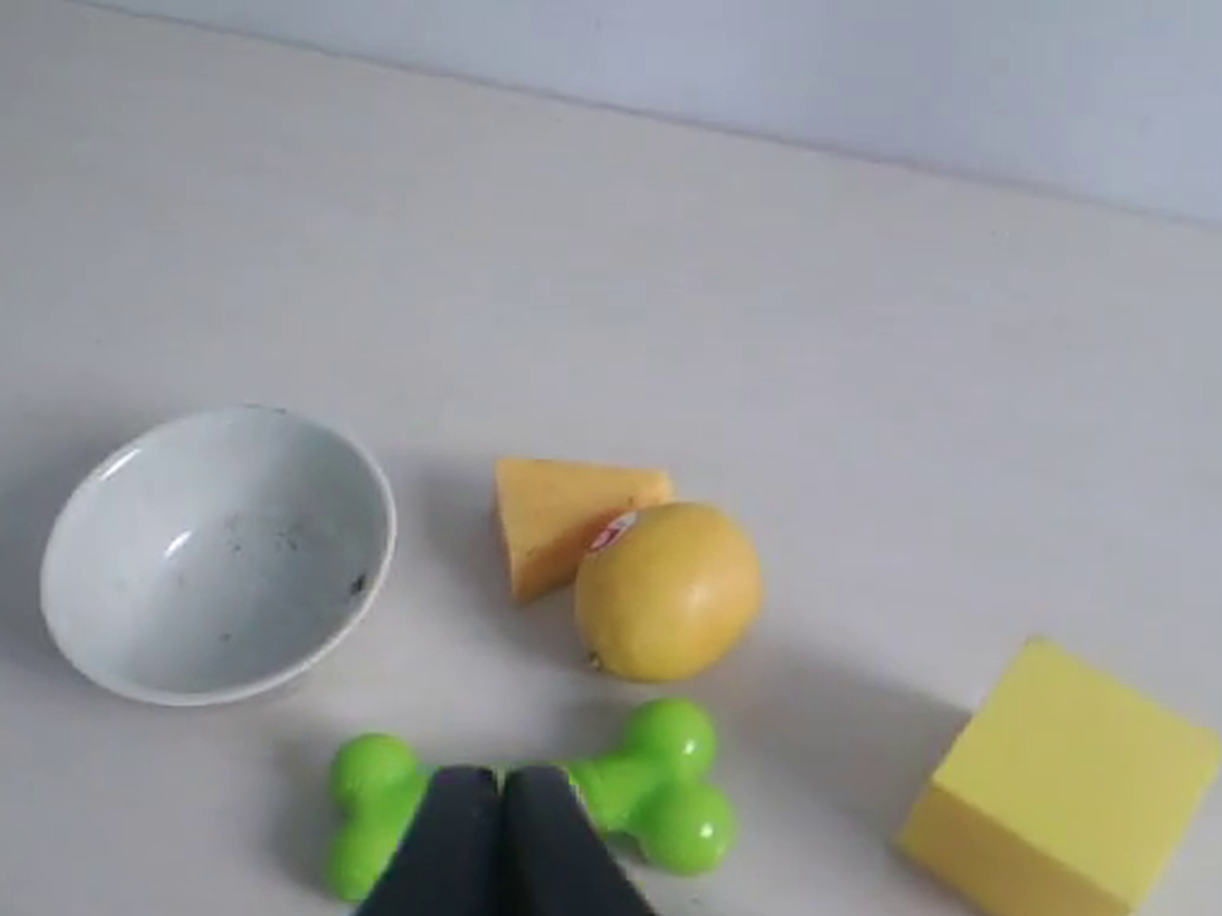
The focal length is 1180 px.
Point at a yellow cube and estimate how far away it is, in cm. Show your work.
Location: (1053, 814)
Opposite edges: (988, 912), (1135, 691)
Apparent size = sqrt((1135 - 988)**2 + (912 - 691)**2) = 265 px
Actual size ~ 8.1 cm
Distance = focal length * actual size / apparent size = 1180 * 8.1 / 265 = 36.1 cm
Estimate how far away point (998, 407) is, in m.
0.49
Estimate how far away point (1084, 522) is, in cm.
45.4
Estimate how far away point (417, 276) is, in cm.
56.3
